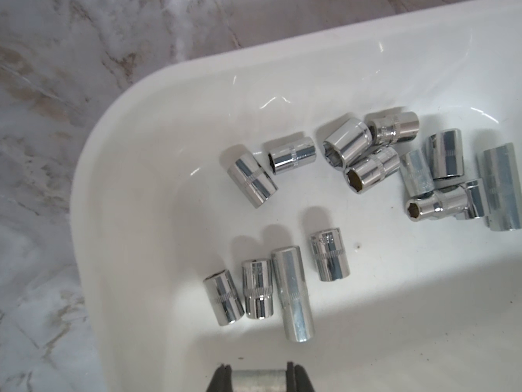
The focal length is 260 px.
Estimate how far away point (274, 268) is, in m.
0.148
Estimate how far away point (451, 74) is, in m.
0.121
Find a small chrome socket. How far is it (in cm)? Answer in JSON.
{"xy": [292, 155], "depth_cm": 14.5}
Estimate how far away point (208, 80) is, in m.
0.085
